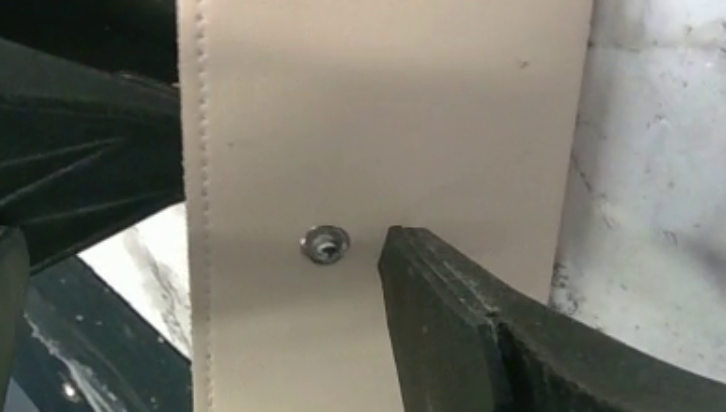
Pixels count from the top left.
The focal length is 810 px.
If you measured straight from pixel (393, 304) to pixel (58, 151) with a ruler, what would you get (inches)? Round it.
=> 3
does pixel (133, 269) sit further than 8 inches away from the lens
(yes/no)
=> Yes.
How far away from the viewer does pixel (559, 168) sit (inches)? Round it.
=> 6
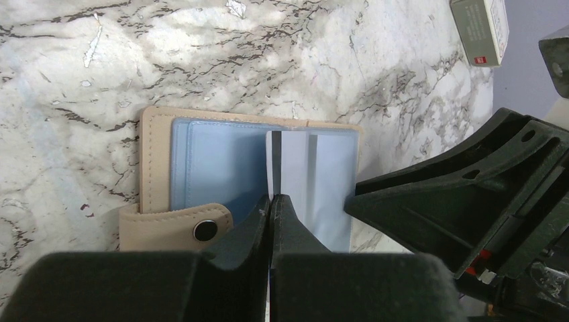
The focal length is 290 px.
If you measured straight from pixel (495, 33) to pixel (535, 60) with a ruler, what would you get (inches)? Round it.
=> 8
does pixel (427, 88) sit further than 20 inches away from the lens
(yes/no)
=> No.
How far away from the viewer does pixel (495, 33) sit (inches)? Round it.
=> 13
